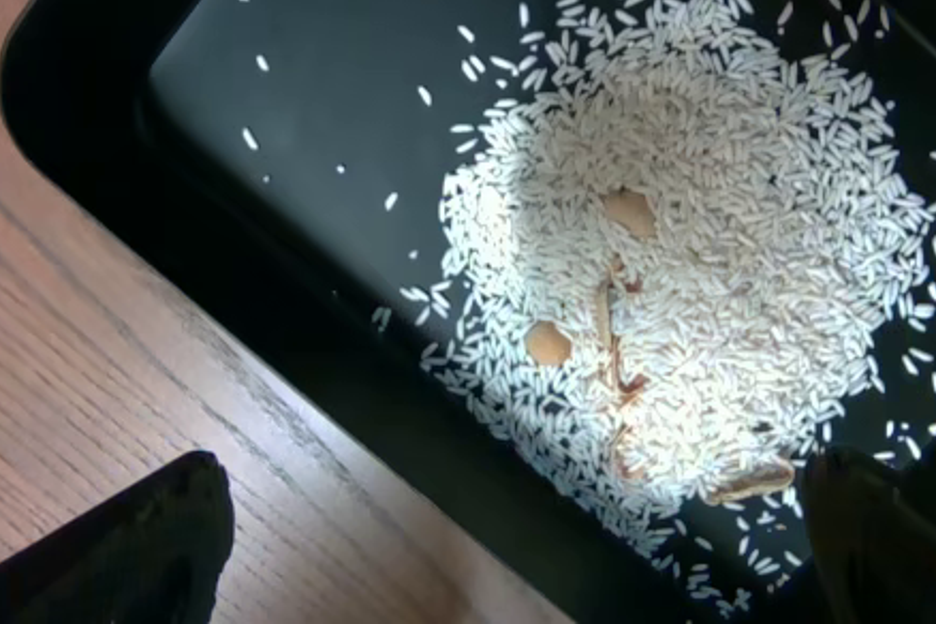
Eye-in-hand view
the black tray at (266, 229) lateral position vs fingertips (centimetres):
7.3 left
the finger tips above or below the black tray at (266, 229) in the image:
below
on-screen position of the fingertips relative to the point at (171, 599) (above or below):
above
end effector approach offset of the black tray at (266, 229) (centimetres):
11.6
